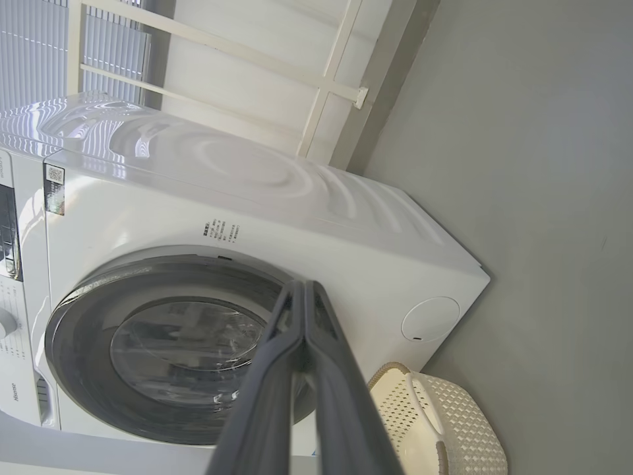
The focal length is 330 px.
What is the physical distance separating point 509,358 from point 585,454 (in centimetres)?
14.5

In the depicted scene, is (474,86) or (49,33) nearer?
(474,86)

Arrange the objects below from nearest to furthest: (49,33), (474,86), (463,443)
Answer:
1. (463,443)
2. (474,86)
3. (49,33)

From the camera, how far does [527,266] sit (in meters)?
0.512

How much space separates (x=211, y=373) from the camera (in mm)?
624

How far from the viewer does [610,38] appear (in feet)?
1.511

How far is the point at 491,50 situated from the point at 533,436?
71.9 centimetres

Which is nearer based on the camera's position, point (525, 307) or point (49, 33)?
point (525, 307)

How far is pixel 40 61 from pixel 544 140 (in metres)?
1.368

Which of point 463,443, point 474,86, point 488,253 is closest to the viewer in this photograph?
point 463,443

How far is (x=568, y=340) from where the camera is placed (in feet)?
1.411

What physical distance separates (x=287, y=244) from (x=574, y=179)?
41.5cm

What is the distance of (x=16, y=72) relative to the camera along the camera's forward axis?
0.939 meters

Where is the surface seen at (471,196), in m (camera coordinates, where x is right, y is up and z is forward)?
(0.307, 0.080, 0.661)

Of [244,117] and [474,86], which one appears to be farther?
[244,117]

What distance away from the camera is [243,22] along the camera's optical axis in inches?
37.11

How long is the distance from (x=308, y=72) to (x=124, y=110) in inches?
23.99

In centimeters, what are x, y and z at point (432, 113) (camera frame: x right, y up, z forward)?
(29.9, 32.0, 85.6)

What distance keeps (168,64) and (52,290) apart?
0.781 metres

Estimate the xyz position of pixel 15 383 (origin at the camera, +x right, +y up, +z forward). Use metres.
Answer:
(-0.536, -0.262, 0.524)

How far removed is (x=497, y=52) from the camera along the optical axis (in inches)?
26.97

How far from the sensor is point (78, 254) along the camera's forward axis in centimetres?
41.0

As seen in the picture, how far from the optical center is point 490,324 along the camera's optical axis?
1.808 ft
